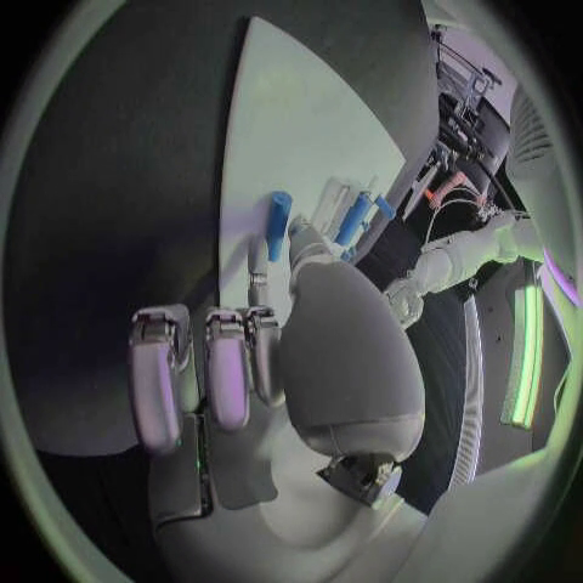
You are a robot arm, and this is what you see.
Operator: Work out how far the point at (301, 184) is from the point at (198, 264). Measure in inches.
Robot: about 3.8 inches
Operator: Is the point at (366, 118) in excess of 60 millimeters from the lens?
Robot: yes
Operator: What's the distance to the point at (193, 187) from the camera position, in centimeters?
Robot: about 7.2 centimeters
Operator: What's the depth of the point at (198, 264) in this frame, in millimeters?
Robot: about 107 millimeters
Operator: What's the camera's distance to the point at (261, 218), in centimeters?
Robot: about 12.0 centimeters
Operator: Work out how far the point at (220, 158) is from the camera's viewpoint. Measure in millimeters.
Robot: about 71 millimeters
